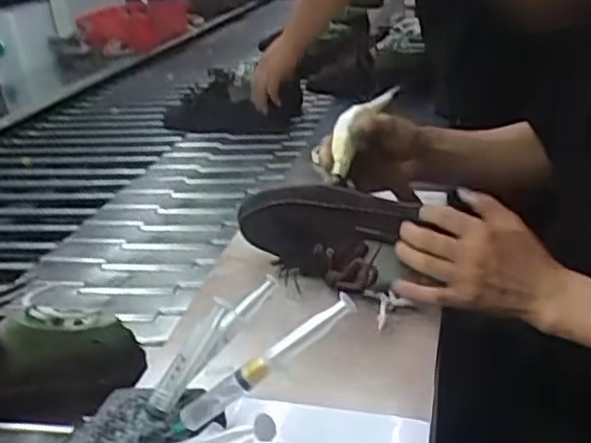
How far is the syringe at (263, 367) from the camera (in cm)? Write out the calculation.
Edges: (180, 425), (353, 301)
True span ≈ 13.8 cm
Apparent span = sqrt((353 - 180)^2 + (425 - 301)^2) = 213 px
Focal length ≈ 690 px
Distance = focal length * true span / apparent span = 690 * 13.8 / 213 = 44.7 cm
